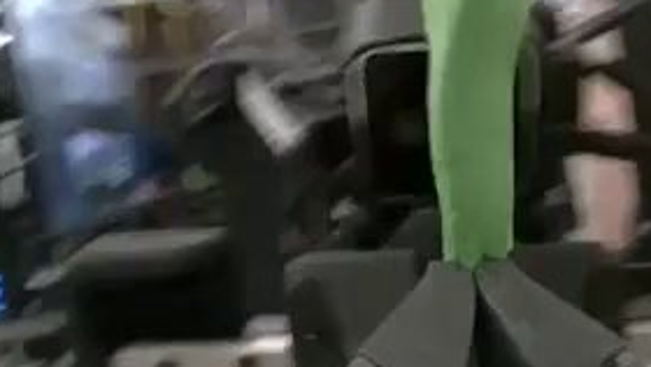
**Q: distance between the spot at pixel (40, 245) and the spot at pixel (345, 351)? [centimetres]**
approximately 125.6 centimetres

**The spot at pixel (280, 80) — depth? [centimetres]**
approximately 44.3 centimetres

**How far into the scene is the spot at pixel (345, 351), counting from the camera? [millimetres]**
approximately 159 millimetres

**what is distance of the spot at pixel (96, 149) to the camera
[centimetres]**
approximately 148.8 centimetres

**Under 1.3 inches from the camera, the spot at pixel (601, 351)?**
nope

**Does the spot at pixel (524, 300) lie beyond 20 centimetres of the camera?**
nope

